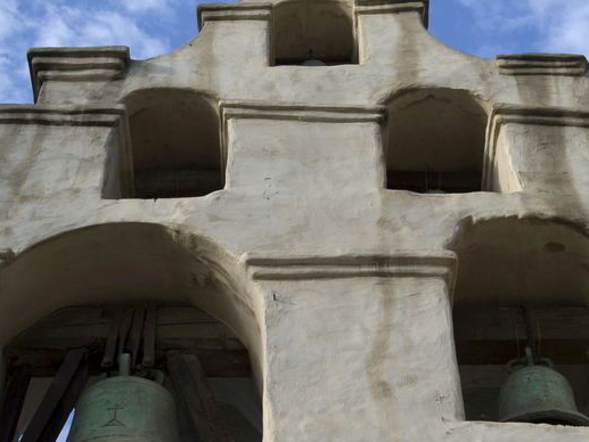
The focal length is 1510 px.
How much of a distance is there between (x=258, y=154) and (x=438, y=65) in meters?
1.74

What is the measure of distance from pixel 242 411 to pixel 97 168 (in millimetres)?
1693

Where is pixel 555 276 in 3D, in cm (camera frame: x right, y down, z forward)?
(142, 30, 820)

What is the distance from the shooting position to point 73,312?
8.33 m

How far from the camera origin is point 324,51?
10.9m

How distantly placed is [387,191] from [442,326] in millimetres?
1220

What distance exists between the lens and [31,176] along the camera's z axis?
8.32 meters

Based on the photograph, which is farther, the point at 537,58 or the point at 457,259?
the point at 537,58

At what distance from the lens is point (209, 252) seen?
7721 millimetres

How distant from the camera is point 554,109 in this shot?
8.97 m

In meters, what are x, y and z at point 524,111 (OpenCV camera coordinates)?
(1.37, -0.66, 8.99)

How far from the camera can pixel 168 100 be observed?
9423mm

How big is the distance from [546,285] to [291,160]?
5.14 feet

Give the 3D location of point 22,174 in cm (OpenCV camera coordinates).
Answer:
(-150, -25, 834)

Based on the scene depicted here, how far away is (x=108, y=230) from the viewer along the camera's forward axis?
25.8ft

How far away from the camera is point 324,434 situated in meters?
6.33

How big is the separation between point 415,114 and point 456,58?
53cm

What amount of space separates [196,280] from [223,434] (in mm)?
1049

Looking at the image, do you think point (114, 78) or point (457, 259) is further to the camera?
point (114, 78)

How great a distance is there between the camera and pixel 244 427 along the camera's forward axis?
907cm
